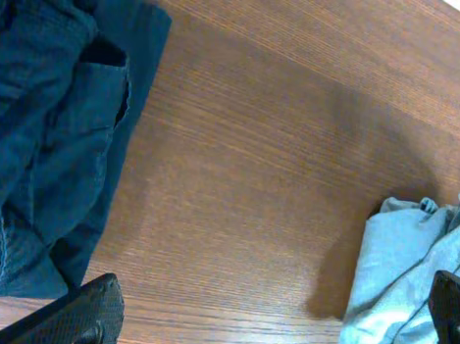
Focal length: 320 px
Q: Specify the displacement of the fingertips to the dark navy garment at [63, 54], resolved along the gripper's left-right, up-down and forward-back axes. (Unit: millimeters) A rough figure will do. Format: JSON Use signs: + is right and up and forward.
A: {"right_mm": -118, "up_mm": 57, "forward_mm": 114}
